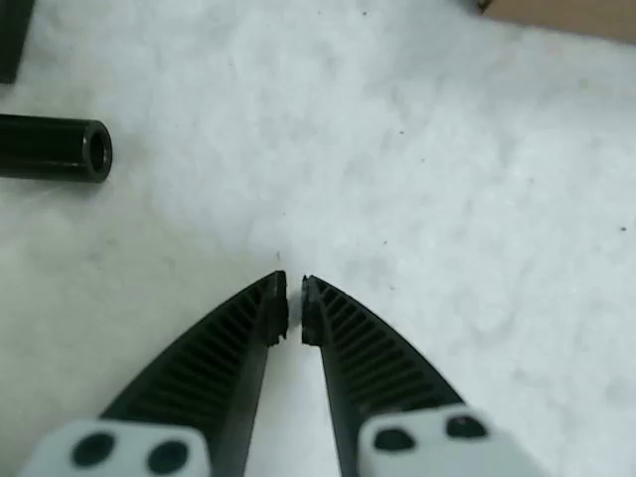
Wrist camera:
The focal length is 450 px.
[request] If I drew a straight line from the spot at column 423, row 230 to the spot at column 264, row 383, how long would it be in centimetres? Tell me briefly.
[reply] That's roughly 6.2cm.
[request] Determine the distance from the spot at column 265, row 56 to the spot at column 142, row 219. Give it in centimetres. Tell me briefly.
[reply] Estimated: 6.0cm.
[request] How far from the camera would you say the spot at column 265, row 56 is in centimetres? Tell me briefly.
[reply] Maybe 13.4cm.
